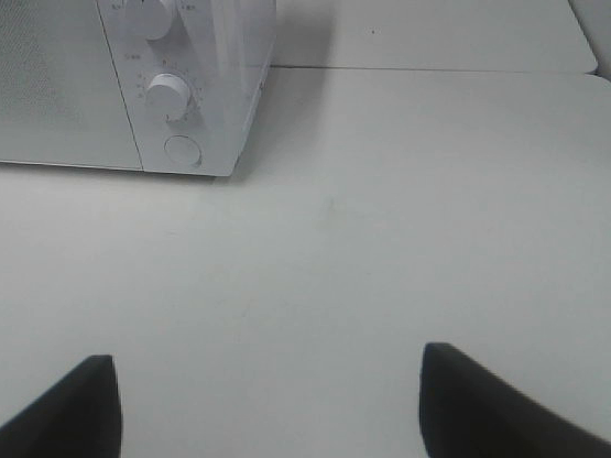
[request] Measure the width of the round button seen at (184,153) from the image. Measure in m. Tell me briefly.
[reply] Measured across, the round button seen at (184,153) comes to 0.035m.
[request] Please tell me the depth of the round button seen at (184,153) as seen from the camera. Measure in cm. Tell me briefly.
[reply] The round button seen at (184,153) sits 52.3cm from the camera.
